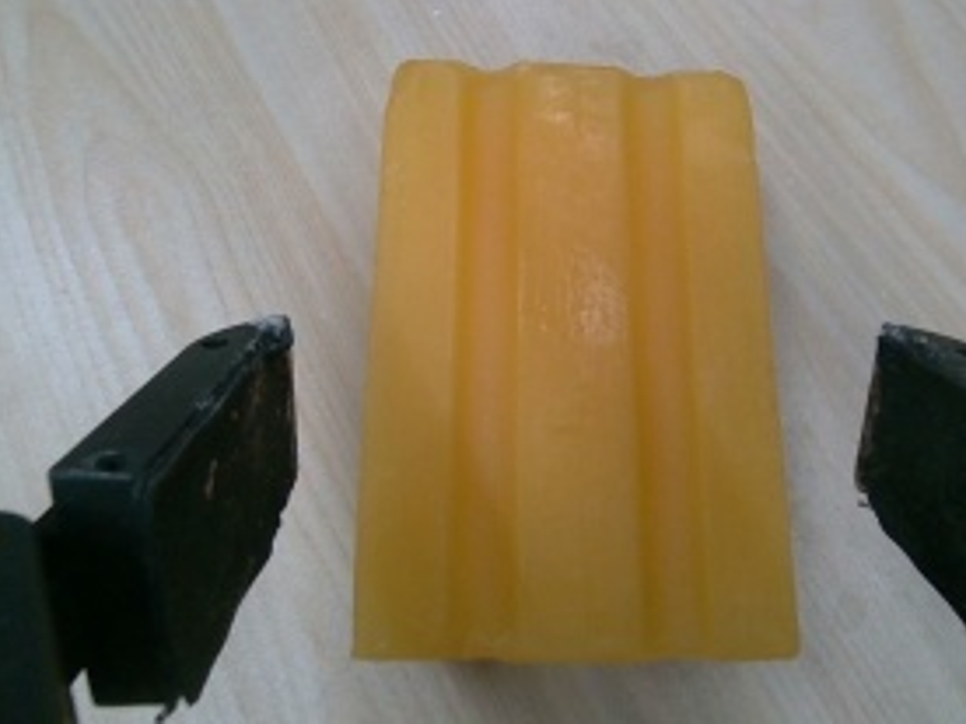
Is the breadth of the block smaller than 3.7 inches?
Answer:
Yes
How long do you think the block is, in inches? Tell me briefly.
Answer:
close to 4.2 inches
